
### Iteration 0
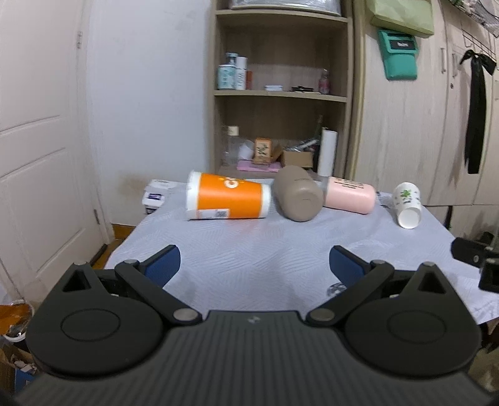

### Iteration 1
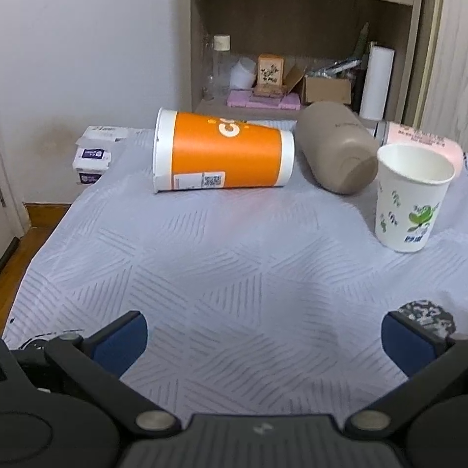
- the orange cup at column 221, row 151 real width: 7.1 cm
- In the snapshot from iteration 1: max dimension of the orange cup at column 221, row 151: 14.1 cm
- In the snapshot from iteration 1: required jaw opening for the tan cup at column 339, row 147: 7.4 cm
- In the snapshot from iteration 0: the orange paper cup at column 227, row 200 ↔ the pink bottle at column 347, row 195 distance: 23.2 cm
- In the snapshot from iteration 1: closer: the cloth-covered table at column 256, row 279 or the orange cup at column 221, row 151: The cloth-covered table
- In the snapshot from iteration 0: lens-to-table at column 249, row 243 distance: 34.6 cm
